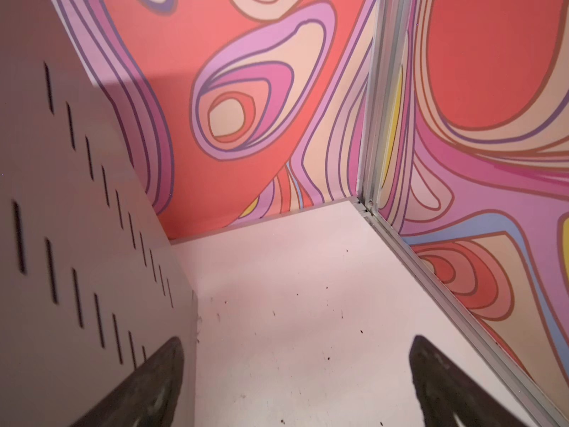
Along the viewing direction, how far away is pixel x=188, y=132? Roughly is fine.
approx. 39 centimetres
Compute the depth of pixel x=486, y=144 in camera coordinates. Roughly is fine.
approx. 26 centimetres
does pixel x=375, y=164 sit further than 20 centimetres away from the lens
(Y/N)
Y
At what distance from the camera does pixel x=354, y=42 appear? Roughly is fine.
approx. 37 centimetres
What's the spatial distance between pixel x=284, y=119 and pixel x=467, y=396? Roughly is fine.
approx. 40 centimetres
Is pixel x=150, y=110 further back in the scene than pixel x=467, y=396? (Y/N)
Y
